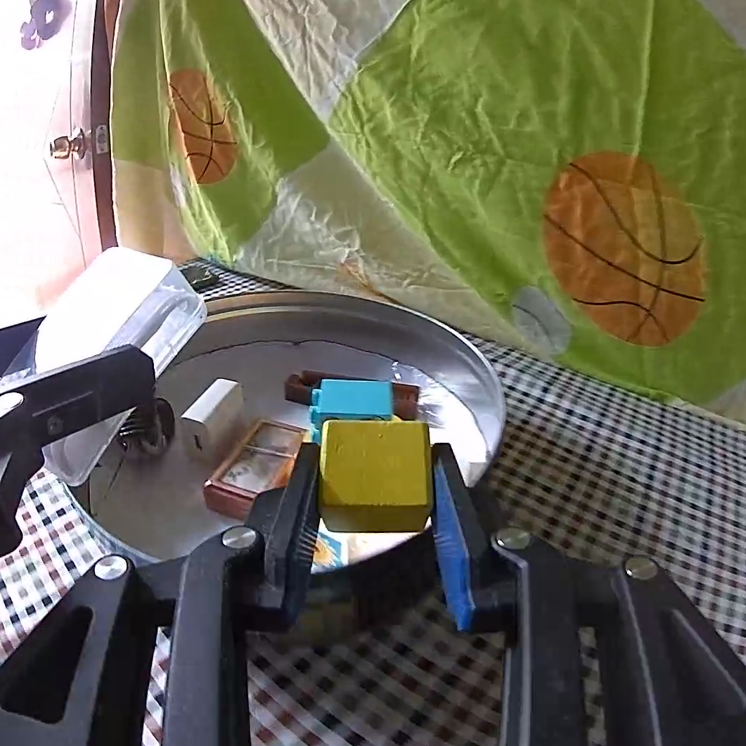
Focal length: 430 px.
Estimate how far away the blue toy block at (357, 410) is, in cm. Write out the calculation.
Real size ≈ 4.3 cm
Edge pixels: (310, 412), (393, 409)
Apparent size = √((393 − 310)² + (412 − 409)²) = 83 px
Distance = focal length × real size / apparent size = 430 × 4.3 / 83 = 22.3 cm
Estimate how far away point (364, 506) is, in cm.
10.3
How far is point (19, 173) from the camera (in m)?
0.721
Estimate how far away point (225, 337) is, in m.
0.358
